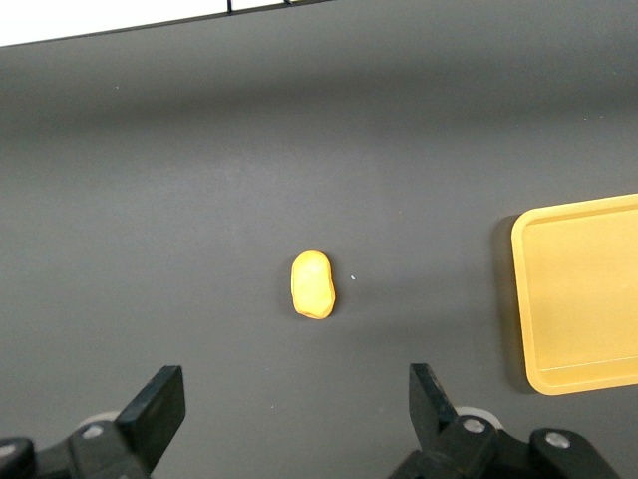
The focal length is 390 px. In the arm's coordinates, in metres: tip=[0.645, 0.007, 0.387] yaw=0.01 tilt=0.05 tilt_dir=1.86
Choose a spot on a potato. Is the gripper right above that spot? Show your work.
Potato: pixel (314, 284)
Where the gripper would land: (318, 281)
Gap right in the image ≈ -0.005 m
Gap up in the image ≈ -0.004 m
Image right, in the arm's axes = (cos(yaw), sin(yaw)) = (cos(0.01), sin(0.01)) = (1.000, 0.010)
Image up, in the arm's axes = (-sin(yaw), cos(yaw)) = (-0.010, 1.000)
Move = gap right · image right + gap up · image up = -0.005 · (1.000, 0.010) + (-0.004) · (-0.010, 1.000) = (-0.005, -0.004) m
Target = tip + move = (0.645, 0.007) + (-0.005, -0.004) = (0.640, 0.003) m
Length of the move = √((-0.005)² + (-0.004)²) = 0.006 m
Lined up (within 0.02 m)? 0.006 < 0.02, so yes
